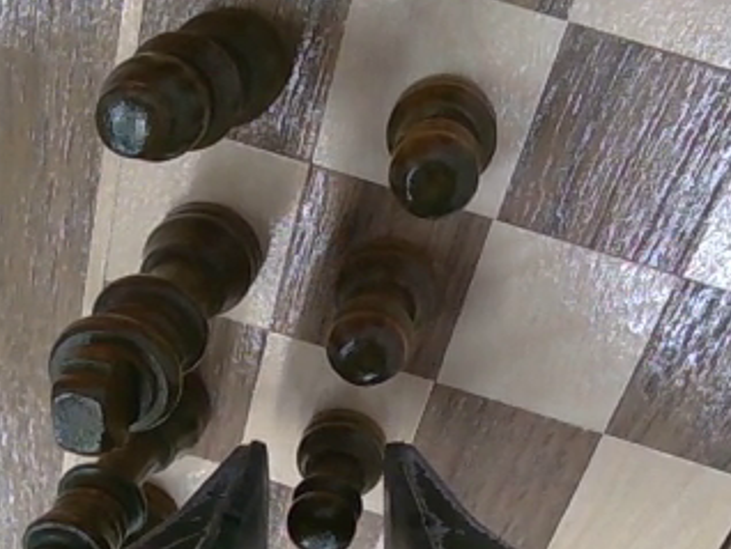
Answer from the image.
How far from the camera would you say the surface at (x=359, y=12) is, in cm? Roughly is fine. 13 cm
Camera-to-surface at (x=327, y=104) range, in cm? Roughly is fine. 14 cm
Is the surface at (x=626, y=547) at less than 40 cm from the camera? yes
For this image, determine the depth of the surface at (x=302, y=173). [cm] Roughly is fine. 14 cm
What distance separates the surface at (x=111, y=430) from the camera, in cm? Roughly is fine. 10 cm
